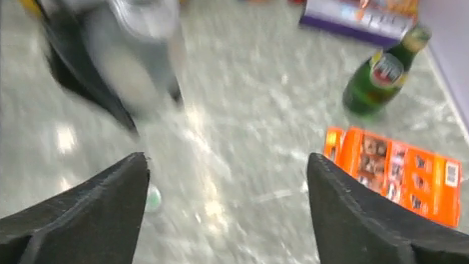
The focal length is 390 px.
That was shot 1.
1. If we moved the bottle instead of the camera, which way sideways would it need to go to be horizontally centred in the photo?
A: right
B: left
B: left
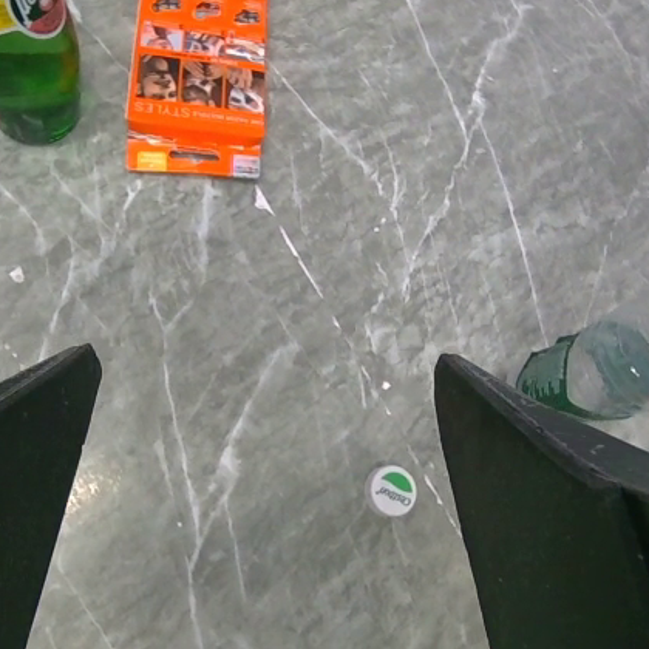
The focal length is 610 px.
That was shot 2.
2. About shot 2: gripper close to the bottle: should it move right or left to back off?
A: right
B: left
A: right
